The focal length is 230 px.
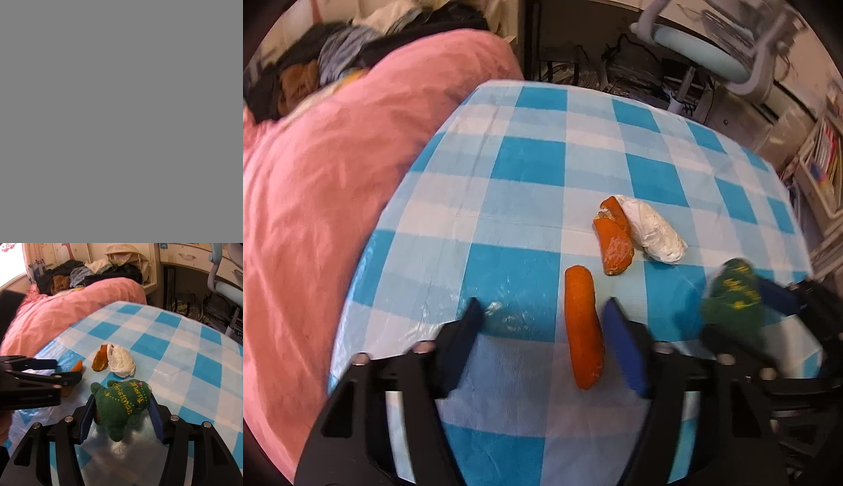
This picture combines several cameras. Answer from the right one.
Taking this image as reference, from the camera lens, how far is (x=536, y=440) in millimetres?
87

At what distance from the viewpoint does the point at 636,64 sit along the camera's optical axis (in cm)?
88.3

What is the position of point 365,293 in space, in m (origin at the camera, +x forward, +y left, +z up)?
(0.114, 0.112, -0.033)

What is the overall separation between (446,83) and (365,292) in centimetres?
25.8

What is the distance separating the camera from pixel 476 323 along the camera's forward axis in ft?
0.344

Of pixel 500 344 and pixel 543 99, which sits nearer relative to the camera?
pixel 500 344

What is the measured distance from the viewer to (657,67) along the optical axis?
35.34 inches

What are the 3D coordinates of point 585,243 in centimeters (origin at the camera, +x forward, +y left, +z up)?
(14.5, -2.8, 0.0)

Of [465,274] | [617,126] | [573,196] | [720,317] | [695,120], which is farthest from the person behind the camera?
[695,120]

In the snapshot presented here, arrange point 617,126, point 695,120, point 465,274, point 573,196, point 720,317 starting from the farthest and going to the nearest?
point 695,120
point 617,126
point 573,196
point 465,274
point 720,317

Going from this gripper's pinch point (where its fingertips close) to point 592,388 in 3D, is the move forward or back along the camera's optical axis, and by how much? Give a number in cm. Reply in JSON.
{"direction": "back", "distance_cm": 2.7}

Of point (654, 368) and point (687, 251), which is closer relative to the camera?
point (654, 368)

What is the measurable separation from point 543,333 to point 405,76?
0.322 m

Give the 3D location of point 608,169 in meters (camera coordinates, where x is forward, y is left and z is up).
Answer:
(0.180, -0.056, 0.062)

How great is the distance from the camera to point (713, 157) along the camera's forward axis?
0.211 metres

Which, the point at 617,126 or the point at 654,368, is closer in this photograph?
the point at 654,368

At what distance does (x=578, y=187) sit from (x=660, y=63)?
4.578 feet

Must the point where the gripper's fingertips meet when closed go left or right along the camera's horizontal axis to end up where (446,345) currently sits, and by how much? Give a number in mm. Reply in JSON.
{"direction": "left", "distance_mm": 35}

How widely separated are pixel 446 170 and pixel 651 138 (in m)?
0.207

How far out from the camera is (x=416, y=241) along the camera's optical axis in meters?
0.136

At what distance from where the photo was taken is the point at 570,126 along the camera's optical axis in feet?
0.671

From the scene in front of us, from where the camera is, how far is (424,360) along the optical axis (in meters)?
0.064

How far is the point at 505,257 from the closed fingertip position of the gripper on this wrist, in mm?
34

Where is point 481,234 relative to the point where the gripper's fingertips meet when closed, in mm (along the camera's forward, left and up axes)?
(12, 38, 41)

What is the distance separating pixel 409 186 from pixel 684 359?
19.9 cm

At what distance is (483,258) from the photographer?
0.135m

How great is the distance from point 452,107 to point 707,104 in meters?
1.094
